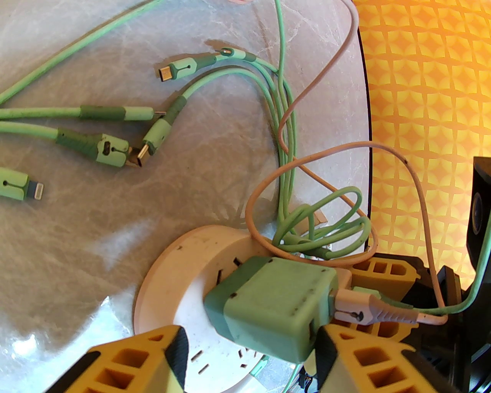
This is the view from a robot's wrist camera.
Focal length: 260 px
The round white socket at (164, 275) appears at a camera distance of 10.6 cm.
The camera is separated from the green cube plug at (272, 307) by 8.8 cm.
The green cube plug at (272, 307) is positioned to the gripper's right.
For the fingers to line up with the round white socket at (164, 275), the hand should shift 2.9 cm left.
